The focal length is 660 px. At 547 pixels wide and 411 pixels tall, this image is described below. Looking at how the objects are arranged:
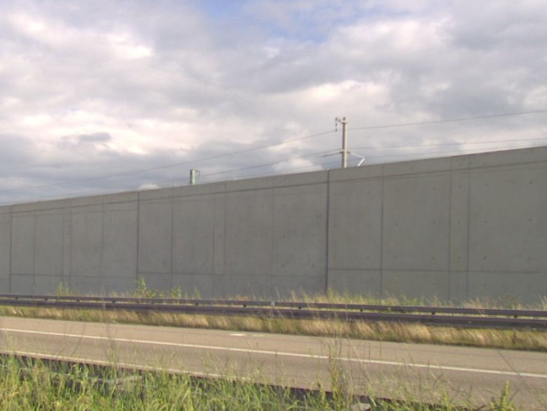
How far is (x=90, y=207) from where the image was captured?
33.7m

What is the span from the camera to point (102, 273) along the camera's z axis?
3287cm

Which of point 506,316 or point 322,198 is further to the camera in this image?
point 322,198

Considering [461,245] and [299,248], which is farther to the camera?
[299,248]

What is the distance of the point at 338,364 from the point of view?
1271cm

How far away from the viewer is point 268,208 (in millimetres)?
28399

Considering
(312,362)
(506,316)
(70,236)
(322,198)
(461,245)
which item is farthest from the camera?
(70,236)

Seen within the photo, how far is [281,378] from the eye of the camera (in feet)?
34.2

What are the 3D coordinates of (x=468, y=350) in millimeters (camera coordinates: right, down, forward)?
(4438, 3311, 16397)

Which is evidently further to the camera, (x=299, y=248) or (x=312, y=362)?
(x=299, y=248)

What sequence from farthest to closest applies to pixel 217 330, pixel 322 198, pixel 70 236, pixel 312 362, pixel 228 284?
1. pixel 70 236
2. pixel 228 284
3. pixel 322 198
4. pixel 217 330
5. pixel 312 362

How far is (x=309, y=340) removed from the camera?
18.3 meters

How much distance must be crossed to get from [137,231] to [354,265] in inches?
440

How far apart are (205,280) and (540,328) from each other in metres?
15.6

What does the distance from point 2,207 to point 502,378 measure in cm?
3268

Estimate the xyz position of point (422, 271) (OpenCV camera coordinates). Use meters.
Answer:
(5.18, 2.33, 25.07)

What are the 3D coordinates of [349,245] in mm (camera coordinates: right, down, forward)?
(2818, 1522, 26483)

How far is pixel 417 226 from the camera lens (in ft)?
82.9

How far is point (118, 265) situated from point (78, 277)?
2.96 m

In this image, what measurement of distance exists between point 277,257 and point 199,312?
6398 millimetres

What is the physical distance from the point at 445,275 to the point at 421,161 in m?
4.06

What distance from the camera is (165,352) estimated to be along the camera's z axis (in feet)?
46.4

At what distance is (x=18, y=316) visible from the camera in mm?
26588
